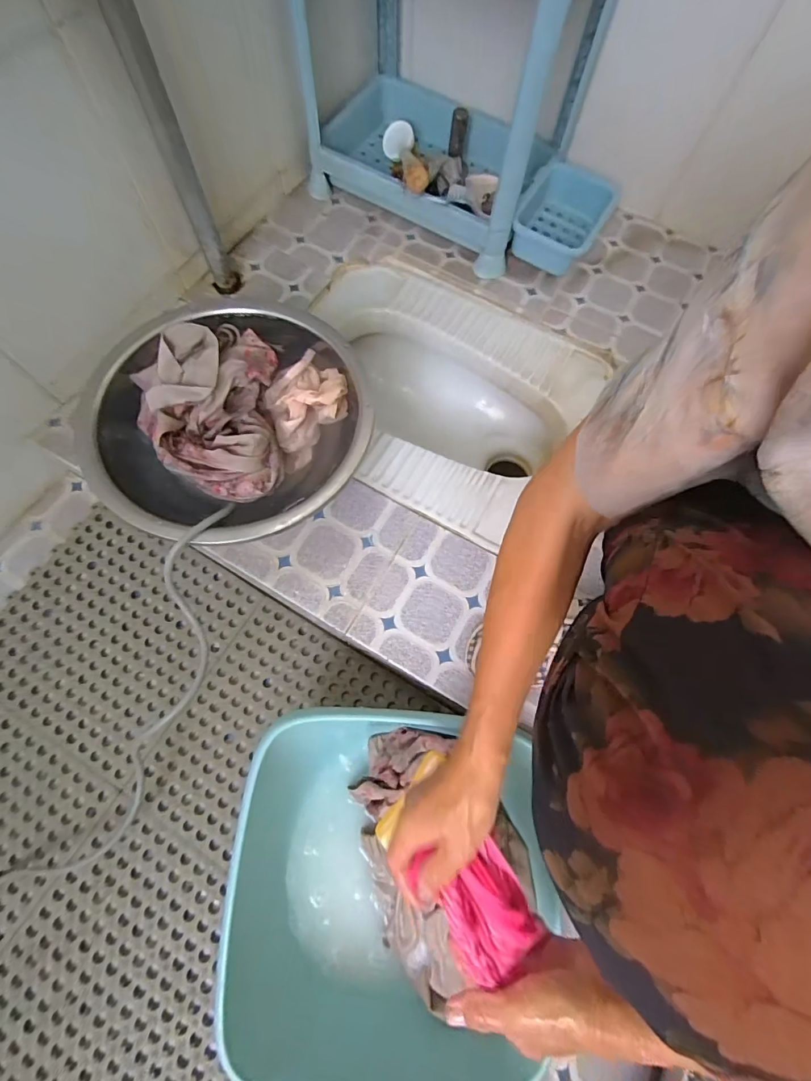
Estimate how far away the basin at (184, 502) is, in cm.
54.1
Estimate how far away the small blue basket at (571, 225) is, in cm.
71.2
